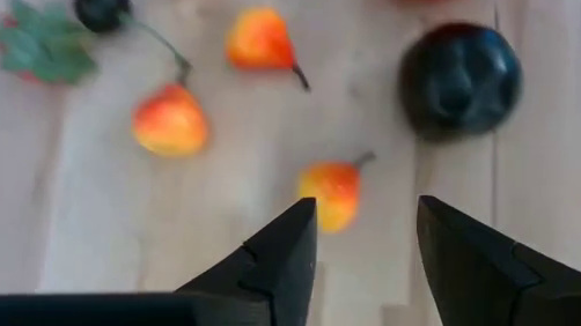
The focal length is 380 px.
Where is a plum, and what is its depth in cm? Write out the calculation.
Position in the image: (457, 79)
Edge pixels: (398, 87), (521, 72)
Span in pixels = sqrt((521 - 398)**2 + (87 - 72)**2) = 124 px
Physical span ~ 5.4 cm
Depth = focal length * physical span / span in pixels = 380 * 5.4 / 124 = 16.5 cm
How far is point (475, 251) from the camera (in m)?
0.071
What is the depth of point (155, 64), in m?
0.191
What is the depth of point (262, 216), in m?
0.187
